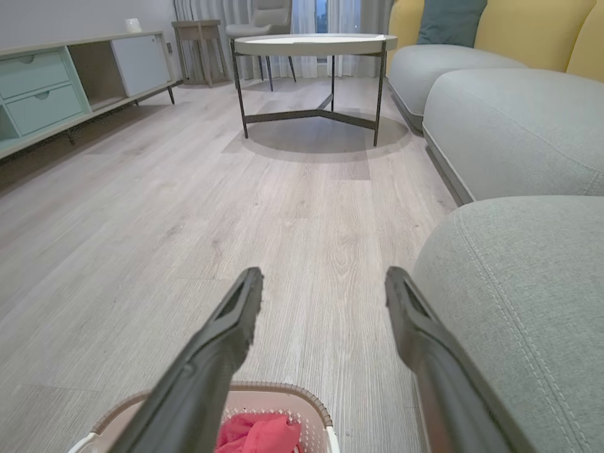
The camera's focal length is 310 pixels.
Q: What is the direct line distance between point x=287, y=73 and point x=389, y=84? Give it in cm. Round it. Number only.
A: 143
Q: From this vantage point, how far off is point x=305, y=104? Give it in cm. Round it. Number only.
A: 242
Q: Estimate how far from the lens point x=287, y=73 is. Give it in cm. Round it. Number only.
A: 337
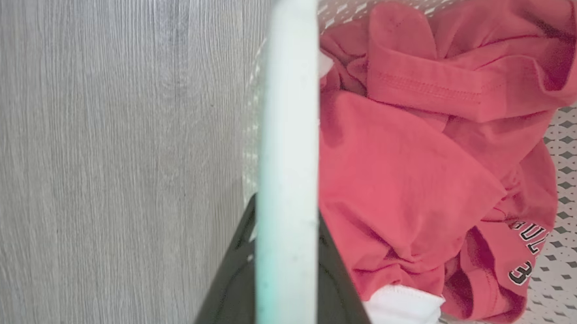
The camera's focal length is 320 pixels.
Q: What is the direct line distance between point x=278, y=38 and point x=59, y=270? Give it in cm. Round it. Number only.
A: 42
Q: From this vantage point, how far off is point x=59, y=270? Give it in cm. Round it. Number only.
A: 36
Q: Estimate how far from the lens point x=482, y=173 is. Give it in cm. Round it. Number only.
A: 18
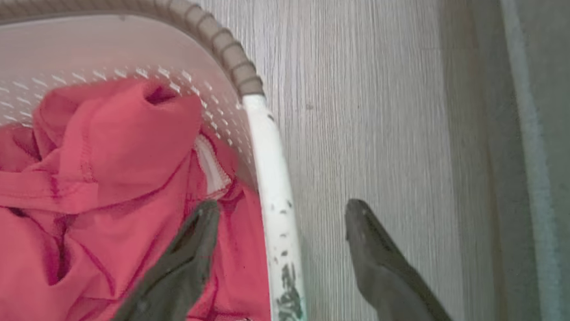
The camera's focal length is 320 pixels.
Q: What is the direct line distance between point x=376, y=86 and point x=267, y=2? Give it in cm. Round it. Number only.
A: 13
Q: From this vantage point, how far off is point x=472, y=134? Give it in cm. Round it. Number only.
A: 28
Q: Estimate how far from the lens point x=376, y=86 is. Give it in cm. Round it. Number only.
A: 29
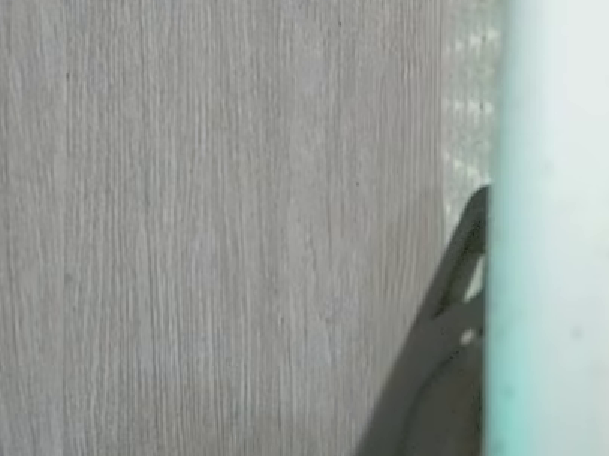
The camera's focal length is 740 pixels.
Q: What is the direct line distance between point x=286, y=159 and point x=389, y=144? Give it in cm. Round it. Number only.
A: 6
Q: From this vantage point, how far off is point x=401, y=18? Give it in cm. Round it. Number only.
A: 44
Q: Estimate how far from the lens point x=223, y=169 is. Give it in cm. Round it. Number only.
A: 45
